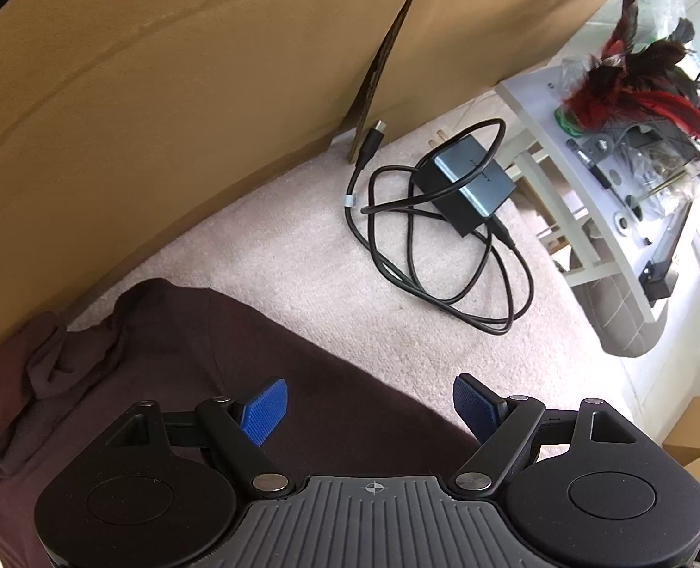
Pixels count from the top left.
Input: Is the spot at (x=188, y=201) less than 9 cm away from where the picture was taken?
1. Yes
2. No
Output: 2
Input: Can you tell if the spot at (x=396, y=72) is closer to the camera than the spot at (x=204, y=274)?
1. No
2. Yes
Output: 2
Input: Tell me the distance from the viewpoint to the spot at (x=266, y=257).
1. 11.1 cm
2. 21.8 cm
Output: 2
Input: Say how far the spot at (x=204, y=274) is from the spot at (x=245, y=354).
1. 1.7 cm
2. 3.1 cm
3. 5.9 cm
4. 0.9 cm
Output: 3
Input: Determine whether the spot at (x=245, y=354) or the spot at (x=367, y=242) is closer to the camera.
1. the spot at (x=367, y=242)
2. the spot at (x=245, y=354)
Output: 2
